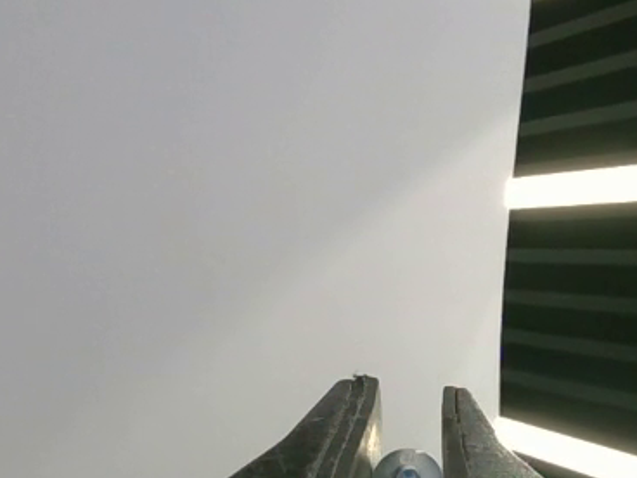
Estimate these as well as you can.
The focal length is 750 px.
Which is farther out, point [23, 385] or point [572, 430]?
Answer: Of the pair point [23, 385] and point [572, 430], the one farther out is point [572, 430].
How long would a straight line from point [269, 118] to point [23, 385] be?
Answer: The segment joining point [269, 118] and point [23, 385] has a length of 36 cm.
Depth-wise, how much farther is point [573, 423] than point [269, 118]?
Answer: Point [573, 423] sits deeper in the scene than point [269, 118], by 172 cm.
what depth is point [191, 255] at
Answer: Point [191, 255] lies at roughly 79 cm from the camera.
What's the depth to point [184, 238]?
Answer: In this image, the depth of point [184, 238] is roughly 79 cm.
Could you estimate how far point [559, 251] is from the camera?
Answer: The camera is separated from point [559, 251] by 265 cm.
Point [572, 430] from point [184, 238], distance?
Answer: Measured point to point, point [572, 430] and point [184, 238] are 217 cm apart.
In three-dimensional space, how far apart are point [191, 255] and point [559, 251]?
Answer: Going straight from point [191, 255] to point [559, 251] covers 211 cm.
